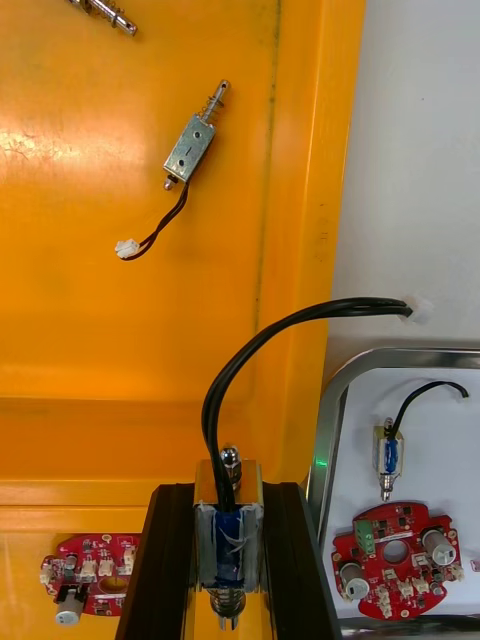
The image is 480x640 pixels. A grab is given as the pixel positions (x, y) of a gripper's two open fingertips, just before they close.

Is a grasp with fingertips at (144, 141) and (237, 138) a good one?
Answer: Yes

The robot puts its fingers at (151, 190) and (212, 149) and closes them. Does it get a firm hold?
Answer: No

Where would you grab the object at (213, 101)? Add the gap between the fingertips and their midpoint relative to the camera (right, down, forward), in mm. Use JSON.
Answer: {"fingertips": [[148, 153], [214, 186]], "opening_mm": 37, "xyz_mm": [-25, -73, 203]}

